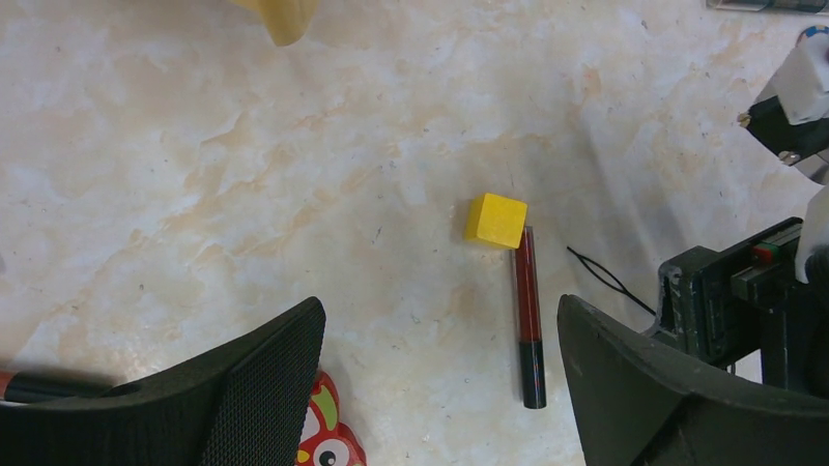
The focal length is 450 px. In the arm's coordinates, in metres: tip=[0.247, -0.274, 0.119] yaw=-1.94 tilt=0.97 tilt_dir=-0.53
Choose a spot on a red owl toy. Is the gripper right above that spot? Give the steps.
Red owl toy: at (331, 458)
Going straight down, the gripper lands at: (398, 298)
Error right in the picture ≈ -0.036 m
Error up in the picture ≈ -0.079 m
Picture right, in the arm's axes = (cos(yaw), sin(yaw)) = (cos(-1.94), sin(-1.94)) = (-0.361, -0.933)
Picture up, in the arm's axes = (-sin(yaw), cos(yaw)) = (0.933, -0.361)
Move = error right × picture right + error up × picture up = -0.036 × (-0.361, -0.933) + (-0.079) × (0.933, -0.361) = (-0.061, 0.062) m
Target = tip + move = (0.247, -0.274) + (-0.061, 0.062) = (0.186, -0.212) m
Distance to move = √((-0.061)² + 0.062²) = 0.087 m
Lined up (within 0.02 m)? 0.087 ≥ 0.02, so no
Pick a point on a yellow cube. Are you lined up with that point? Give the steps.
Yellow cube: at (495, 223)
Going straight down, the gripper lands at: (398, 298)
Error right in the picture ≈ 0.047 m
Error up in the picture ≈ 0.040 m
Picture right, in the arm's axes = (cos(yaw), sin(yaw)) = (cos(-1.94), sin(-1.94)) = (-0.361, -0.933)
Picture up, in the arm's axes = (-sin(yaw), cos(yaw)) = (0.933, -0.361)
Move = error right × picture right + error up × picture up = 0.047 × (-0.361, -0.933) + 0.040 × (0.933, -0.361) = (0.020, -0.058) m
Target = tip + move = (0.247, -0.274) + (0.020, -0.058) = (0.267, -0.332) m
Distance to move = √(0.020² + (-0.058)²) = 0.061 m
Lined up (within 0.02 m)? 0.061 ≥ 0.02, so no
